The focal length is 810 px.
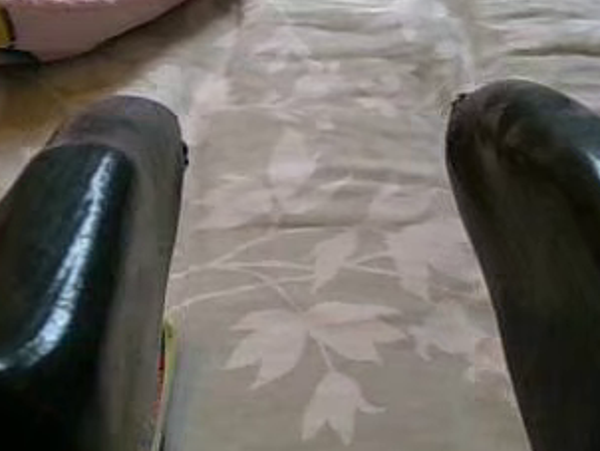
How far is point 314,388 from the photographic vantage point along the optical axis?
0.329 meters

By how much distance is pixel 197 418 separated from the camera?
0.320 m

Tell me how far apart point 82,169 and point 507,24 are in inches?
17.63

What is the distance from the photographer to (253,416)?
12.63 inches

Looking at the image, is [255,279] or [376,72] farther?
[376,72]

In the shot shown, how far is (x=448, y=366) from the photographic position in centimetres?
33.5

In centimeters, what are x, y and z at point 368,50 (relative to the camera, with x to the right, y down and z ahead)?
(3.9, -10.1, 46.4)

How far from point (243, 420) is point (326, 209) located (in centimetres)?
11.4

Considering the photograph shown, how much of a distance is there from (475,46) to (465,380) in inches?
8.59

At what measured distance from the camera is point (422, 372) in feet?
1.096

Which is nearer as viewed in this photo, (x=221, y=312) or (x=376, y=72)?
(x=221, y=312)

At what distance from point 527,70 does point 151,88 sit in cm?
21.2

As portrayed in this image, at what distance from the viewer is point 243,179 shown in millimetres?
402

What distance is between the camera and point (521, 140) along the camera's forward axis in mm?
78

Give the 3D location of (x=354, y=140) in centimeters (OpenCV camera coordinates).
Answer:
(2.8, -4.4, 41.9)

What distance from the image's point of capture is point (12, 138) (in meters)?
0.423

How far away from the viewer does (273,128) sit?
0.426 meters

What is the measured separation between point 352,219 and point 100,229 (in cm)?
32.2

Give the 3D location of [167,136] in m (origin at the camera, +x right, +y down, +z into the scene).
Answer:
(-0.015, -0.010, 0.089)

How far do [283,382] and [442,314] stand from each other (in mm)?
76
